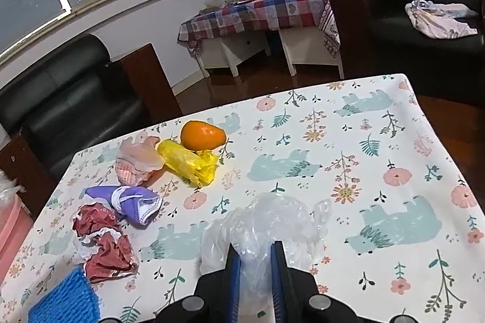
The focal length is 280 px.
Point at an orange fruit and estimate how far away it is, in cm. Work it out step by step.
Position in the image: (200, 135)
Edge pixels: (180, 135), (226, 135)
Apparent size = 226 - 180 = 46 px
Actual size ≈ 5.1 cm
Depth = focal length × actual size / apparent size = 280 × 5.1 / 46 = 31.0 cm
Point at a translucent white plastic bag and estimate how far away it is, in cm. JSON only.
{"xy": [272, 218], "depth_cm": 12.8}
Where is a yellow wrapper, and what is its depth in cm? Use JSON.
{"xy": [197, 167], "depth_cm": 24.6}
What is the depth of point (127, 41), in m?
1.62
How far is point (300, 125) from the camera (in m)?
0.28
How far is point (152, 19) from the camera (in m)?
1.68
